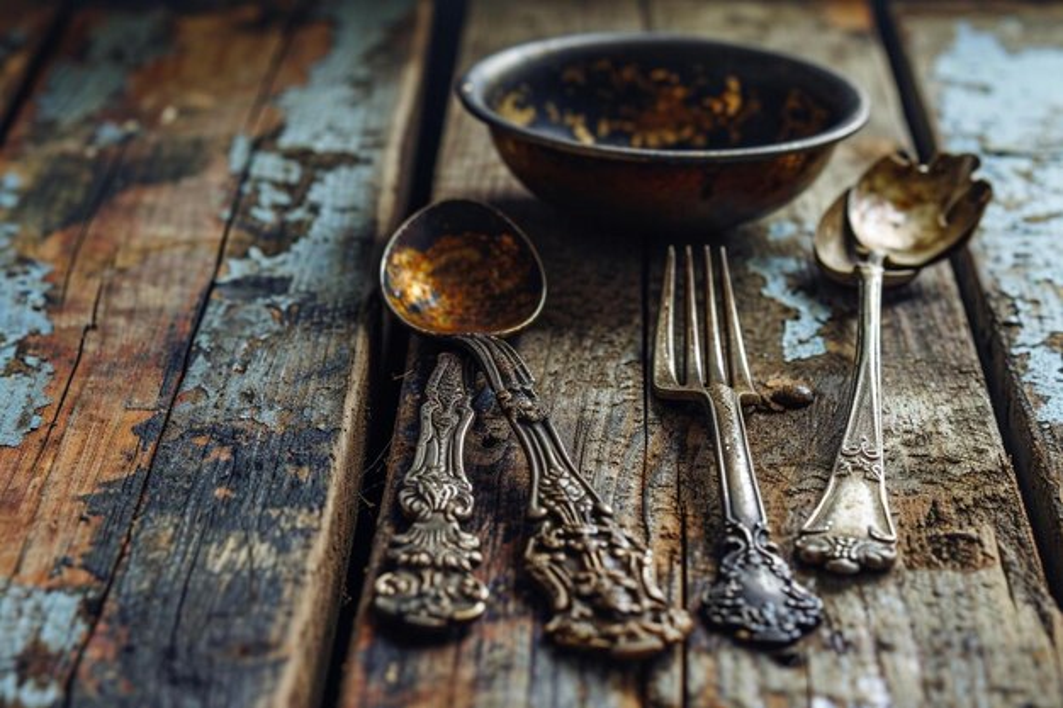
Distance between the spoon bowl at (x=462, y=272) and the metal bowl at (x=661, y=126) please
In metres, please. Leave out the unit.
0.104
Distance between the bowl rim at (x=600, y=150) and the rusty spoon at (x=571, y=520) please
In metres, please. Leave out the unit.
0.122
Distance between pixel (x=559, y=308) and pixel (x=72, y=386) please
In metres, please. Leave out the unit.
0.134
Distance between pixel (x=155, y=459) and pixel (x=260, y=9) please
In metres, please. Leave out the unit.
0.312
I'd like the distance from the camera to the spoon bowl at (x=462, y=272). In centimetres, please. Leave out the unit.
54.6
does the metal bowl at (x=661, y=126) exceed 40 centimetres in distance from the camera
yes
